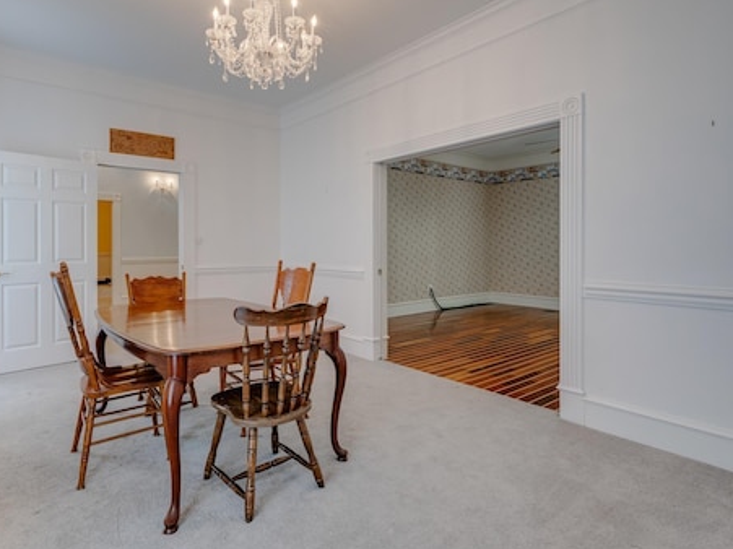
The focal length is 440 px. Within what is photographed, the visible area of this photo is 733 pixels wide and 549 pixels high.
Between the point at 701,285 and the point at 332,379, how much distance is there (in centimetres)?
259

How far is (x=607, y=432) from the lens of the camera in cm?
294

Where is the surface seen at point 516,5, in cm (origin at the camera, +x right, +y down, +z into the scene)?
(107, -198, 325)

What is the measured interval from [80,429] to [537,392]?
3.18 m

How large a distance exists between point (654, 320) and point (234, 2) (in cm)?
351

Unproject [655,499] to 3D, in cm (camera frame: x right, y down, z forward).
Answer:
(129, 102, 221)

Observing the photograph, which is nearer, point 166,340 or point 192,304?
point 166,340

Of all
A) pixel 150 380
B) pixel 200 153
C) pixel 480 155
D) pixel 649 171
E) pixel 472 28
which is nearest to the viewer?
pixel 150 380

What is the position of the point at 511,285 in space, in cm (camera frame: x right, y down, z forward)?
(263, 17, 855)

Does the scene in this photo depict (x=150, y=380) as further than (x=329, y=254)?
No

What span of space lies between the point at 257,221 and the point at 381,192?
1868 mm

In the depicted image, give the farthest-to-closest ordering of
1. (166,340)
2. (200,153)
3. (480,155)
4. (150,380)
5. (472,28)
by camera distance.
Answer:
(480,155) > (200,153) > (472,28) > (150,380) > (166,340)

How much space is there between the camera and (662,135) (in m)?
2.70

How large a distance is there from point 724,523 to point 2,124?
5643 millimetres

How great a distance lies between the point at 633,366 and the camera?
2.88 meters

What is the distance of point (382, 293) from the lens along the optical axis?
4.52 meters

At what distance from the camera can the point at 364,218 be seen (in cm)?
452

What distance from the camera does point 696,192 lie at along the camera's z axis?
261cm

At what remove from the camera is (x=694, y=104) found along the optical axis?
8.50ft

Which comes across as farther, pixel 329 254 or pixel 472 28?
pixel 329 254

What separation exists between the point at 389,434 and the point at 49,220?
3585 millimetres

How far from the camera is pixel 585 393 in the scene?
304 centimetres

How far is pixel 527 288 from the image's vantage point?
8.30 meters
